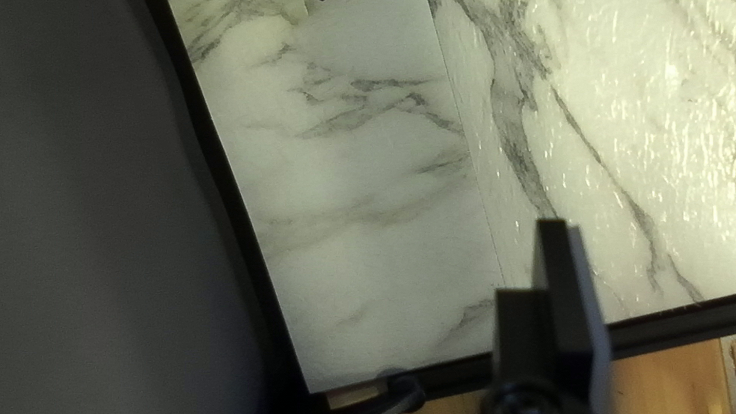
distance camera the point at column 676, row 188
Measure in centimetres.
~51.9 centimetres
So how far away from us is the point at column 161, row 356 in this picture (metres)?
~0.472 metres
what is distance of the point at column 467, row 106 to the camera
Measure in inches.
~20.6 inches
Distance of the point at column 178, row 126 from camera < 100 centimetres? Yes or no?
Yes
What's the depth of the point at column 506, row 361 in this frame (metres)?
~0.119 metres
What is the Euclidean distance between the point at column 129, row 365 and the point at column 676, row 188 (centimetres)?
~34.7 centimetres
